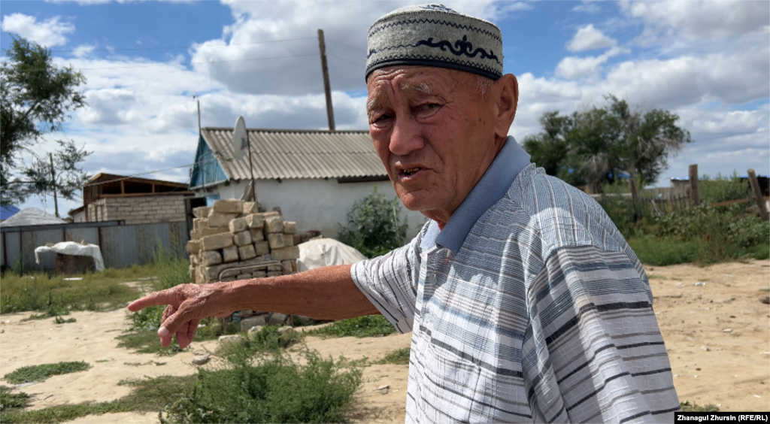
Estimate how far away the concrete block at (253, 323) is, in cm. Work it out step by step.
Edges: (240, 326), (265, 319)
Physical size ≈ 39.7 cm
Size in the image = √((265 - 240)² + (326 - 319)²) = 26 px
Focal length ≈ 550 px
Distance from the camera = focal length · physical size / size in the image = 550 · 39.7 / 26 = 839.8 cm
